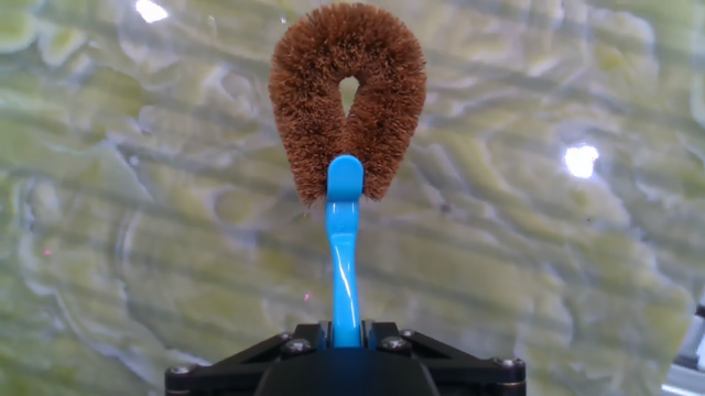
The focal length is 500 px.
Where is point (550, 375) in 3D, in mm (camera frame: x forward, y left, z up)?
(368, -143, -134)

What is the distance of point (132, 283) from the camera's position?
38.5 cm

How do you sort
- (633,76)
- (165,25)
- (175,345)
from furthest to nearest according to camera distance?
(175,345) > (165,25) > (633,76)

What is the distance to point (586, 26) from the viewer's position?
1.073 feet

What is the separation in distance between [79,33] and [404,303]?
305 millimetres

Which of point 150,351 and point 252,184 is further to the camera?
point 150,351

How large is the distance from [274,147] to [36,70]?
0.184m

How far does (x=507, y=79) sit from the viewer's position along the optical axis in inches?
13.26

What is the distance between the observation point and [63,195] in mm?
378

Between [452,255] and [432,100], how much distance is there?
11.2 cm

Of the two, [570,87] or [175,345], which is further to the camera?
[175,345]

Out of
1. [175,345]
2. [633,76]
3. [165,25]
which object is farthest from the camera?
[175,345]

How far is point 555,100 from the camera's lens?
33.6 centimetres

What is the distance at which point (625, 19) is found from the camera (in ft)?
1.064

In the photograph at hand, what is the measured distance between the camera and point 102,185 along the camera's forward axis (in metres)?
0.374

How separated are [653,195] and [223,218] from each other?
0.304 meters

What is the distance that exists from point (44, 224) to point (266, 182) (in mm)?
177

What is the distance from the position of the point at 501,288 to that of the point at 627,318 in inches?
3.55

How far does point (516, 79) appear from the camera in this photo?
336 millimetres

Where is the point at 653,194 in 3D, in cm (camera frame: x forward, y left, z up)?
(34.1, -20.3, 0.0)

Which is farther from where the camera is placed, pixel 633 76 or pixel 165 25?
pixel 165 25

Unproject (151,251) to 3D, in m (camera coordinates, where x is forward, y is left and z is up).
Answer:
(0.380, 0.155, -0.044)

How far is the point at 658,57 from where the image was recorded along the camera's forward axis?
0.326 m
